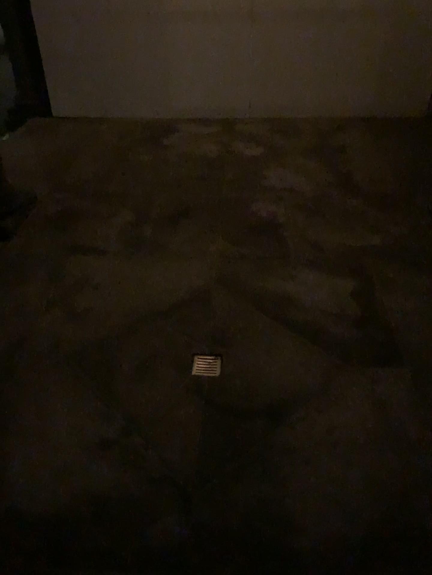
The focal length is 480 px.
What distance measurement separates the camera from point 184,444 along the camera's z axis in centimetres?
198

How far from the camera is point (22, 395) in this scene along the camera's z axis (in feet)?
7.29

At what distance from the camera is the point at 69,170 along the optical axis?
4.48 metres

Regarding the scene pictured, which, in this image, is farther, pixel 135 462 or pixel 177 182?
pixel 177 182

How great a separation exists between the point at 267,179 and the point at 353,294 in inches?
69.2

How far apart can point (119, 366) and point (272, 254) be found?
1.36 metres

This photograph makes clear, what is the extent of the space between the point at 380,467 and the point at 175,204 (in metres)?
2.60

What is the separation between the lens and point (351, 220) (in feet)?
11.8

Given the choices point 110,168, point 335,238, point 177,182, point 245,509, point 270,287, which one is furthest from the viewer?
point 110,168

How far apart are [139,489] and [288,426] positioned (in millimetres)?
670

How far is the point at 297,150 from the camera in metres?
4.84

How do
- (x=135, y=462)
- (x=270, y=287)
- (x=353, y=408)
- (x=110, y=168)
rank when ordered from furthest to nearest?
1. (x=110, y=168)
2. (x=270, y=287)
3. (x=353, y=408)
4. (x=135, y=462)

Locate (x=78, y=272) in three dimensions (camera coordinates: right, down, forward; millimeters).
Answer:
(-880, -62, 3070)

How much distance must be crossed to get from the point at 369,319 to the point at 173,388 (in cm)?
116

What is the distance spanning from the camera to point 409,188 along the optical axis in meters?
4.03

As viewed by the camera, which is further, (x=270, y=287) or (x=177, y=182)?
(x=177, y=182)

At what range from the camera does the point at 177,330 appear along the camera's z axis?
2594mm

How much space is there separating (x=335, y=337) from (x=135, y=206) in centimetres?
205

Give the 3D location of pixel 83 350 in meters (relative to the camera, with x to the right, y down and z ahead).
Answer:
(-0.68, 0.36, 2.47)

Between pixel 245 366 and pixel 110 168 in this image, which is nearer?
pixel 245 366

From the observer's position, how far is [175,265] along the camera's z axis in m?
3.13

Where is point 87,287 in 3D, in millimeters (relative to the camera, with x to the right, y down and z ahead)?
(-784, 38, 2928)

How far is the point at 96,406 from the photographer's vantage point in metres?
2.16
